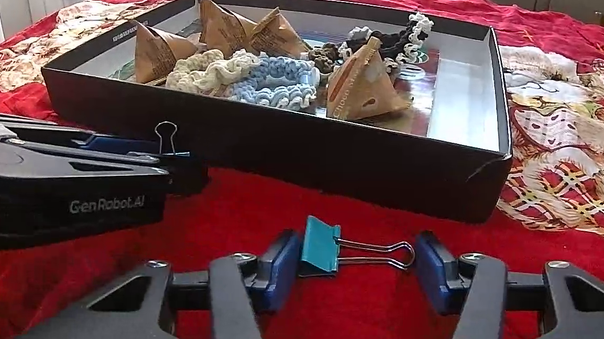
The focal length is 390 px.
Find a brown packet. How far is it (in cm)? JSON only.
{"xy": [359, 90], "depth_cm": 22.4}
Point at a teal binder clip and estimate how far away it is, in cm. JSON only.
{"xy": [321, 241], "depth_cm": 16.2}
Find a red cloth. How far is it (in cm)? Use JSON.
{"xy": [371, 305], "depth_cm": 14.4}
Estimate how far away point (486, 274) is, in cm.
8.5
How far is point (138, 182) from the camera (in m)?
0.116
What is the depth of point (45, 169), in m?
0.082
